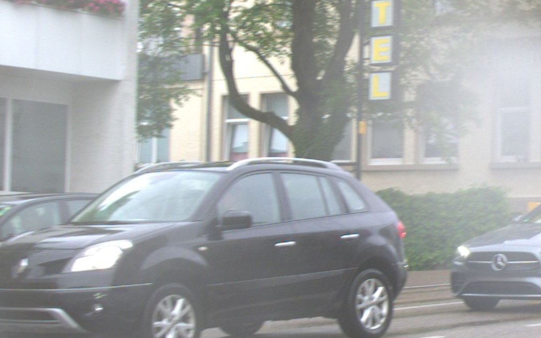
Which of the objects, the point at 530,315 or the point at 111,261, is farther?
the point at 530,315

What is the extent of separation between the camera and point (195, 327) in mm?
14305

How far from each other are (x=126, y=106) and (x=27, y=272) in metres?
19.2

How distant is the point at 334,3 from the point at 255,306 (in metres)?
23.5

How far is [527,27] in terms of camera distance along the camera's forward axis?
4117 cm

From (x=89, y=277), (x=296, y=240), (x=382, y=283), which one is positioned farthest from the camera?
(x=382, y=283)

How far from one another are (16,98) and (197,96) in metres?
13.3

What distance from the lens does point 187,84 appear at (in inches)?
1586

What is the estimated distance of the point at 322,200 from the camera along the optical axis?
1653 centimetres

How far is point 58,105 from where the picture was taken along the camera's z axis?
114 ft

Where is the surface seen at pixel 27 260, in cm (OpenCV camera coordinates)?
(-196, 73, 1420)

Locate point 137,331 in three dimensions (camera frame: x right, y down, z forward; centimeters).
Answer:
(-108, 131, 1419)

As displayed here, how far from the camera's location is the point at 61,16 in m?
31.7

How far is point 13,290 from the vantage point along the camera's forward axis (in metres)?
14.2

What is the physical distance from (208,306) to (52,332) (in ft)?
4.24

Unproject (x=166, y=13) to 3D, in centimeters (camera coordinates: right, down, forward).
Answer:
(-240, -356, 4064)

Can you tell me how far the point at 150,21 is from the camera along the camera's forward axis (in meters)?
33.2

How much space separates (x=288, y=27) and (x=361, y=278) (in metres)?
23.4

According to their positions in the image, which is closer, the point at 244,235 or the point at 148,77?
the point at 244,235

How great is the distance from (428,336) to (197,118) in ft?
108

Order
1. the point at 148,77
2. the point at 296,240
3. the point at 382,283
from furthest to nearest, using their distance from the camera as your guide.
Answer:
1. the point at 148,77
2. the point at 382,283
3. the point at 296,240

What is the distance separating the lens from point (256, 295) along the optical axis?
14853mm

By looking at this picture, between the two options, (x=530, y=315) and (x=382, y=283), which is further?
(x=530, y=315)
